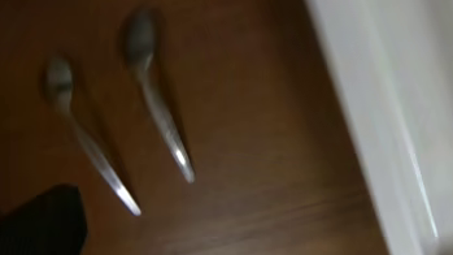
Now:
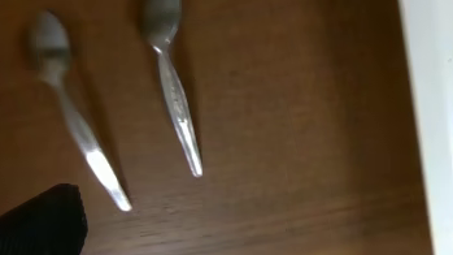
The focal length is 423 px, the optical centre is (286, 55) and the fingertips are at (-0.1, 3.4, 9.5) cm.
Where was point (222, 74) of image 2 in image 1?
[198, 92]
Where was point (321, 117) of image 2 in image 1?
[286, 123]
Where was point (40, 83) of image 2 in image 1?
[57, 113]
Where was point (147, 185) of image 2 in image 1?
[151, 192]
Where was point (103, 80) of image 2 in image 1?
[104, 106]
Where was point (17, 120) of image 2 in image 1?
[44, 145]
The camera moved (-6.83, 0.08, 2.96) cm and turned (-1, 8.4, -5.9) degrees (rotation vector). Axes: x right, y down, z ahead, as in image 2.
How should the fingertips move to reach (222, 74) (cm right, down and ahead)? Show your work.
In image 1: (198, 92)
Lens distortion: small
With the camera's turn undone = (198, 92) rotated by (1, -8.4, 5.9) degrees = (128, 73)
Parallax in x = 128 - 222 = -94 px
Pixels from centre = 128 - 286 = -158 px
Depth = (focal length × move right - pixels from centre × move ahead) / parallax = (423 × (-6.83) - (-158) × 2.96) / (-94) = (-2889.09 - (-467.68)) / (-94) = -2421.41 / (-94) = 25.8 cm
Right of the camera = (x - centre x) × depth / focal length = (222 - 286) × 25.8 / 423 = -3.9 cm
Down from the camera = (y - centre y) × depth / focal length = (74 - 55) × 25.8 / 423 = 1.2 cm
From the fingertips = (right, down, depth) - fingertips = (-3.9, 1.2, 25.8) - (-0.1, 3.4, 9.5) = (-3.8, -2.2, 16.3) cm
Would closing now pinch that exact spot? no
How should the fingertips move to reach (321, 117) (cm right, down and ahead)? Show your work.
In image 1: (286, 123)
Lens distortion: small
With the camera's turn undone = (286, 123) rotated by (1, -8.4, 5.9) degrees = (217, 113)
Parallax in x = 217 - 321 = -104 px
Pixels from centre = 217 - 286 = -69 px
Depth = (focal length × move right - pixels from centre × move ahead) / parallax = (423 × (-6.83) - (-69) × 2.96) / (-104) = (-2889.09 - (-204.24)) / (-104) = -2684.85 / (-104) = 25.8 cm
Right of the camera = (x - centre x) × depth / focal length = (321 - 286) × 25.8 / 423 = 2.1 cm
Down from the camera = (y - centre y) × depth / focal length = (117 - 55) × 25.8 / 423 = 3.8 cm
From the fingertips = (right, down, depth) - fingertips = (2.1, 3.8, 25.8) - (-0.1, 3.4, 9.5) = (2.2, 0.4, 16.3) cm
Would closing now pinch that exact spot? no
